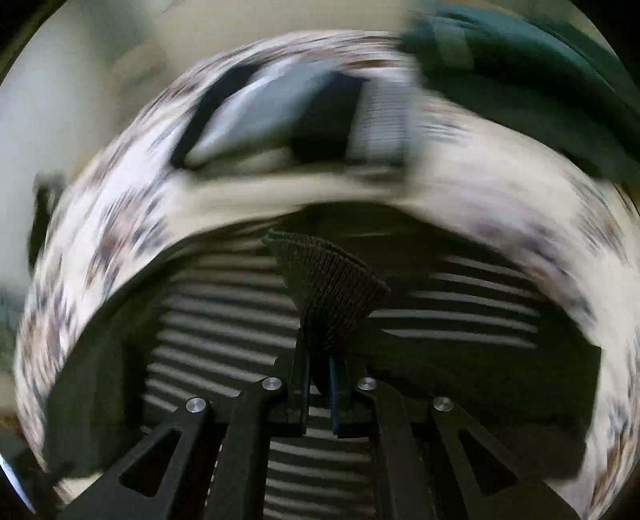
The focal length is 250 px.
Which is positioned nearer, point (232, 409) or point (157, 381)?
point (232, 409)

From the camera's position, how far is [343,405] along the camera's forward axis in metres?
0.067

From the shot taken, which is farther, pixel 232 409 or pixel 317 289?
pixel 317 289

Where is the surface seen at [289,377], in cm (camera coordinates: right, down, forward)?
(-1.1, 3.9, 8.0)

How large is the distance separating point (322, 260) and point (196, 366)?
5.16 inches

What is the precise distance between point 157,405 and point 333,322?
0.533 feet

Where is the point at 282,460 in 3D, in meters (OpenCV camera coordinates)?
(-0.025, 0.123, 0.119)

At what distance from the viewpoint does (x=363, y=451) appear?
11.7cm

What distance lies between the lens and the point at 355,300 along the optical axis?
0.091 m

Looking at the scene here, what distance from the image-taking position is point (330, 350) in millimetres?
97

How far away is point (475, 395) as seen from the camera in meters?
0.112

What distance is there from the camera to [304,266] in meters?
0.091

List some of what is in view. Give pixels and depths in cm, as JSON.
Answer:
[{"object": "garment", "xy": [331, 291], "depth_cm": 9.1}]

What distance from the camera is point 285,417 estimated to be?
64mm

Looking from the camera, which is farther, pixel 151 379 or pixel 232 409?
pixel 151 379

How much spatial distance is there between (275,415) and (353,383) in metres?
0.028

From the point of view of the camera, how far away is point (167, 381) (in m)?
0.147

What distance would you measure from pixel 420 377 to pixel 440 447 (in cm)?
7.8
